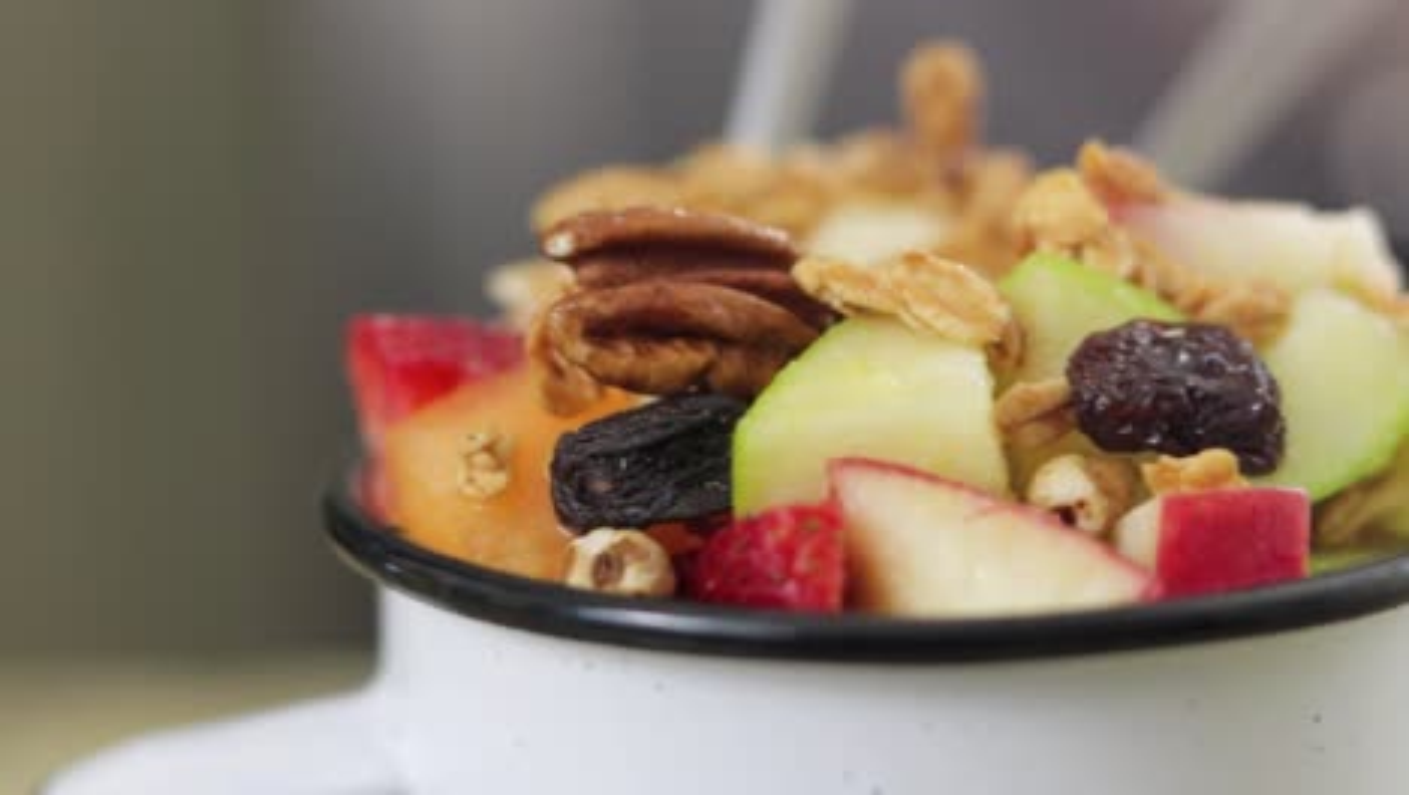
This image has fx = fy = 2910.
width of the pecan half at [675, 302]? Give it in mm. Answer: 15 mm
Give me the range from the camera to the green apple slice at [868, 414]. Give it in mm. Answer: 218 mm
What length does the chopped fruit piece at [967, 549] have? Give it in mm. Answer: 22 mm
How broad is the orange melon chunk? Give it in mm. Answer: 15 mm
